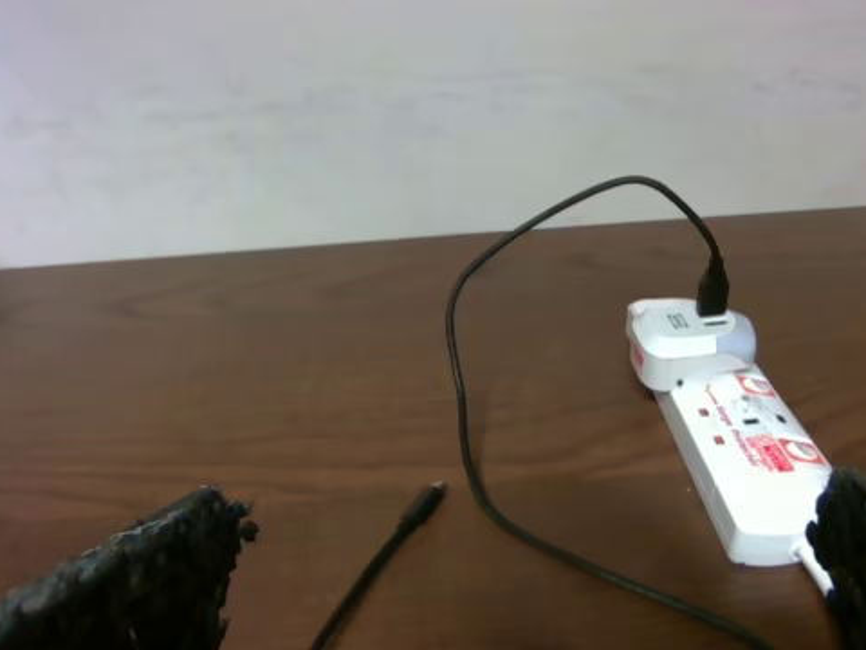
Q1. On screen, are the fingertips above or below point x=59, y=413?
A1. below

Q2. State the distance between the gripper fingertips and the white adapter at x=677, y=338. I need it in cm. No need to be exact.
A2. 26 centimeters

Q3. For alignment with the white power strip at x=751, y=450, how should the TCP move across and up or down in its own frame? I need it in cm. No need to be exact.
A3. right: 12 centimeters, down: 11 centimeters

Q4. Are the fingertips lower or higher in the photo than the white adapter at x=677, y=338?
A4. lower

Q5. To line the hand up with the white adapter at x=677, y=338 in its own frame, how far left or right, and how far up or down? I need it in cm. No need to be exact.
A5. right: 10 centimeters, down: 8 centimeters

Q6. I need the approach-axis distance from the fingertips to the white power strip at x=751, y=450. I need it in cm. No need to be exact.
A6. 17 centimeters

